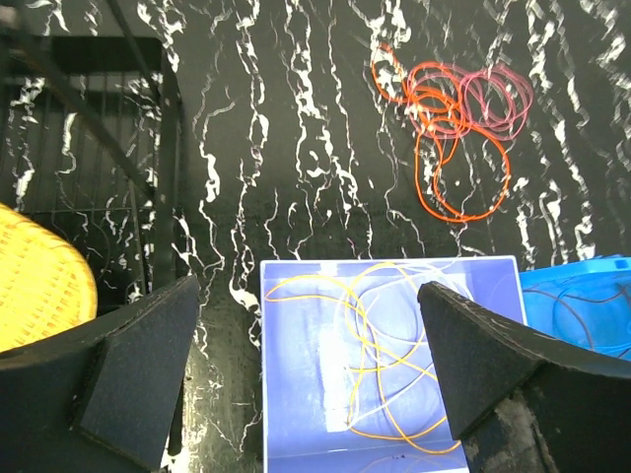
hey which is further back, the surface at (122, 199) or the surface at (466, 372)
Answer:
The surface at (122, 199).
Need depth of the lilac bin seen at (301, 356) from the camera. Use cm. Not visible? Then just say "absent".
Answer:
35.6 cm.
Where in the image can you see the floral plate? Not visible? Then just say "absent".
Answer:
absent
